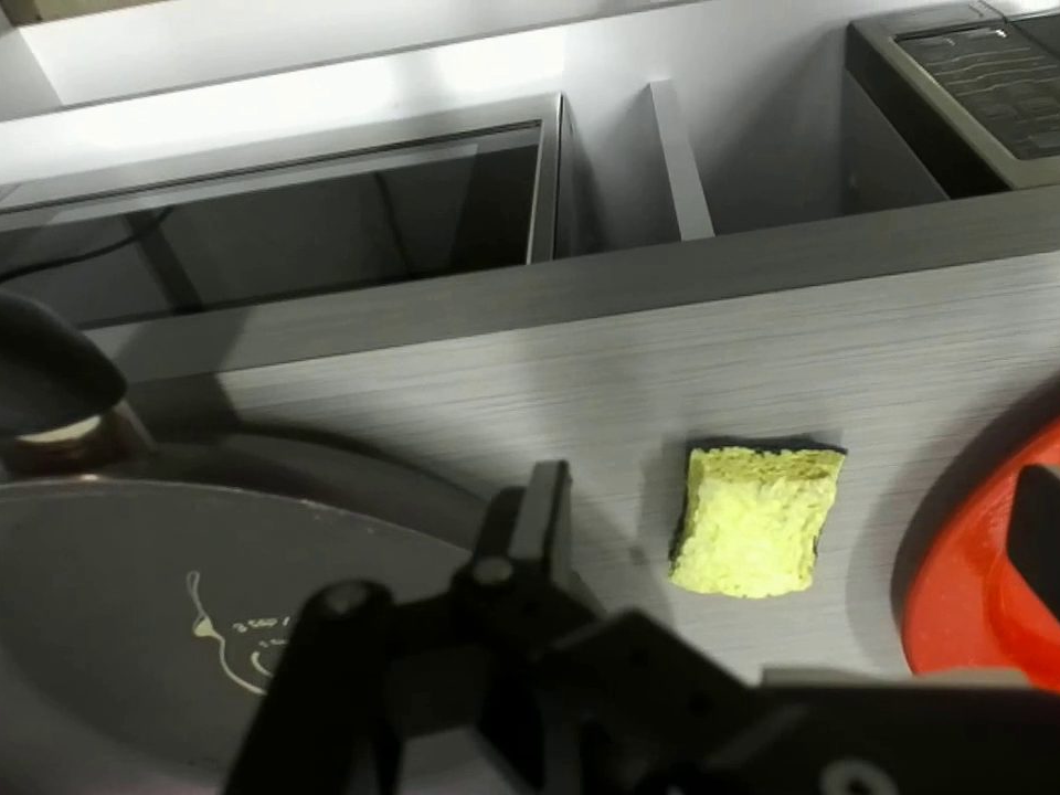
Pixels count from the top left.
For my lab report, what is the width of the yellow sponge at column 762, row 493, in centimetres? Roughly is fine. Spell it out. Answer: five centimetres
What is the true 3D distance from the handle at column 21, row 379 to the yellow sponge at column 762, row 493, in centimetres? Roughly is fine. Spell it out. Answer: twenty-one centimetres
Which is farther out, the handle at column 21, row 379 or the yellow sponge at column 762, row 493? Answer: the yellow sponge
